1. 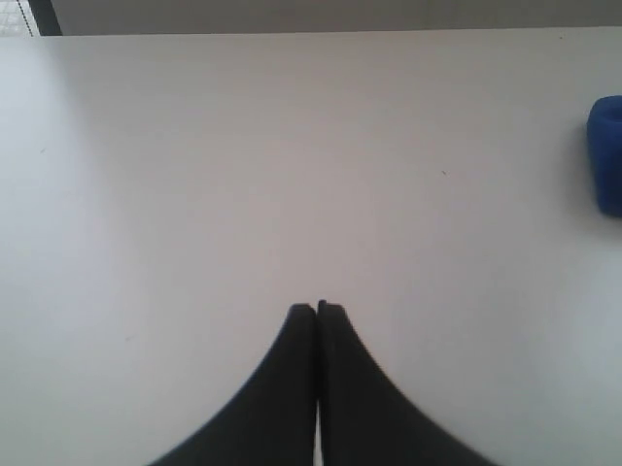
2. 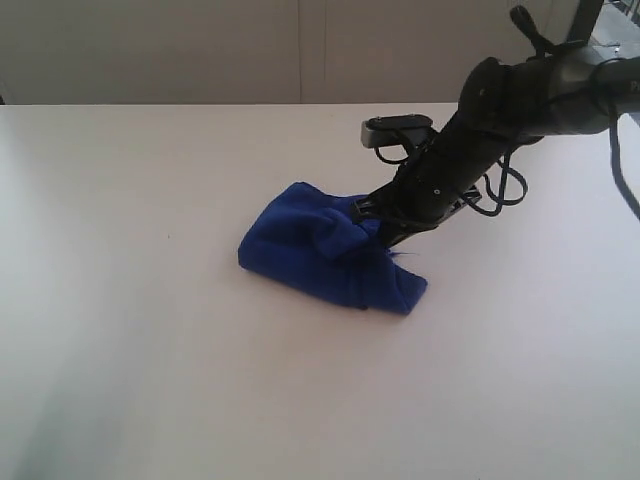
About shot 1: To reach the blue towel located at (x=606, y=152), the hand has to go right.
